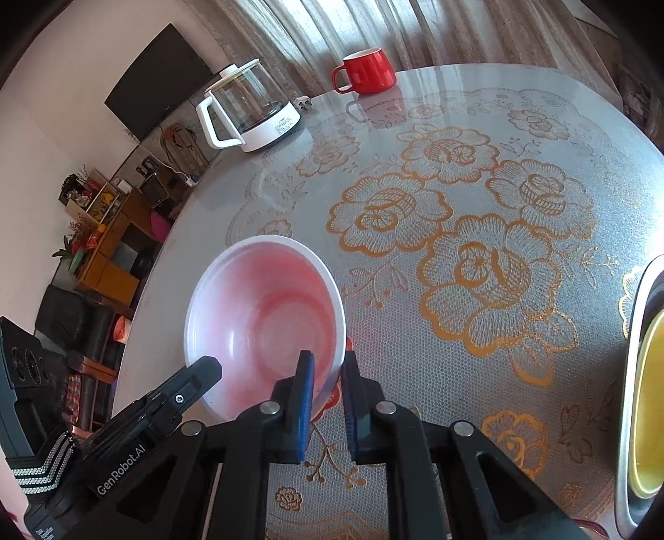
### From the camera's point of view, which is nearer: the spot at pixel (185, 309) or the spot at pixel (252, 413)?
the spot at pixel (252, 413)

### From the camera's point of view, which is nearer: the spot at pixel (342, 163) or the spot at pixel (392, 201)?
the spot at pixel (392, 201)

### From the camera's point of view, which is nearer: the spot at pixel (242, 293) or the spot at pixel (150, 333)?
the spot at pixel (242, 293)

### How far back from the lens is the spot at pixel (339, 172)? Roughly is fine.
0.28 m

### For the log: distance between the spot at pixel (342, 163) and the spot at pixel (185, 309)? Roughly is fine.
0.26 m

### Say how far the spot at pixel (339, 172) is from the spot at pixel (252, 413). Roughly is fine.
0.27 m

